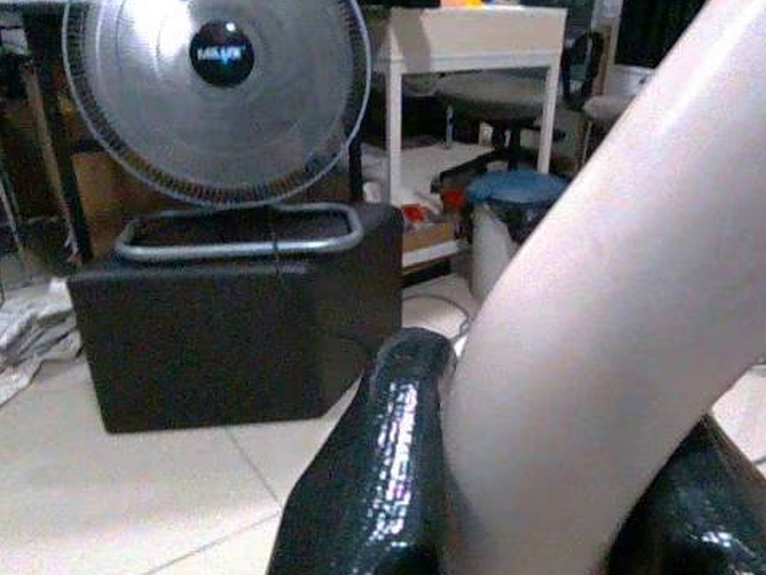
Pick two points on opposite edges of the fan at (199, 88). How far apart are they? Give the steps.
Actual span ≈ 41.1 cm
Edges: (71, 88), (368, 88)
Apparent span = 368 − 71 = 297 px
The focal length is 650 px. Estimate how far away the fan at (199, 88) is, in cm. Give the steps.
Distance = focal length × actual span / apparent span = 650 × 41.1 / 297 = 89.9 cm
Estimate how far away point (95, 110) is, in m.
0.90
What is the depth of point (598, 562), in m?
0.07
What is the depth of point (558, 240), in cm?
6.2
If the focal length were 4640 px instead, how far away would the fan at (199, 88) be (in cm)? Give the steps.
Distance = focal length × actual span / apparent span = 4640 × 41.1 / 297 = 642.1 cm
